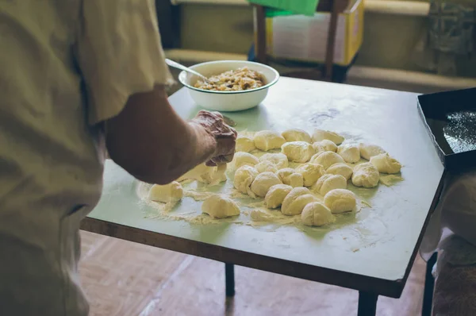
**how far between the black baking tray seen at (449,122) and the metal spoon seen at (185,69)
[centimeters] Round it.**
I'd say 63 cm.

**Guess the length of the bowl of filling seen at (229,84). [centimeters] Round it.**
Approximately 23 cm.

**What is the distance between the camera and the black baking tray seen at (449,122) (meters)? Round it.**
1.77 m, roughly.

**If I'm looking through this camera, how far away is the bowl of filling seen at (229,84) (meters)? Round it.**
Maybe 1.88 m.

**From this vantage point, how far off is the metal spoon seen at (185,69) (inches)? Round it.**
75 in.

